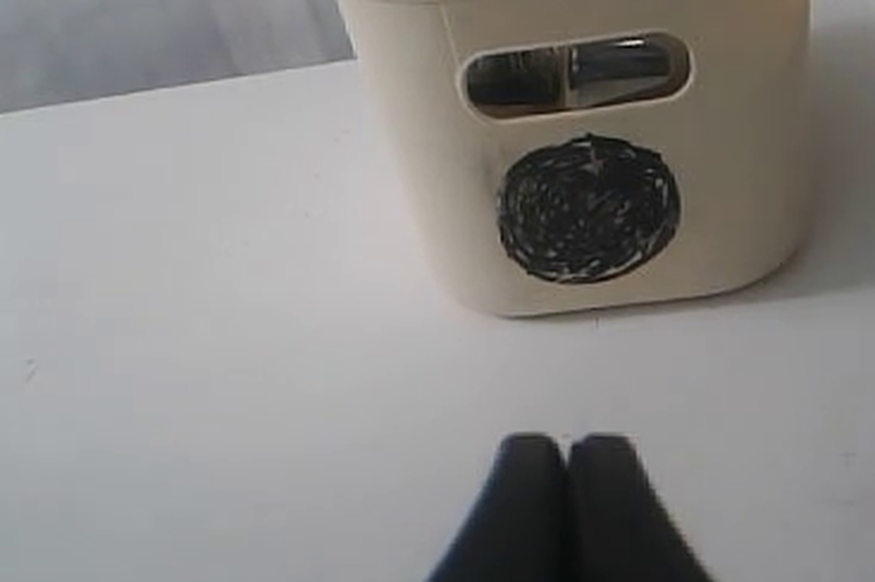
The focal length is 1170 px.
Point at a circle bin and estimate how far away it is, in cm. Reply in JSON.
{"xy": [661, 194], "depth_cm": 41.9}
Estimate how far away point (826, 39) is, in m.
0.65
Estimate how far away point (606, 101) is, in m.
0.41
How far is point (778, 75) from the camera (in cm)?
40.7
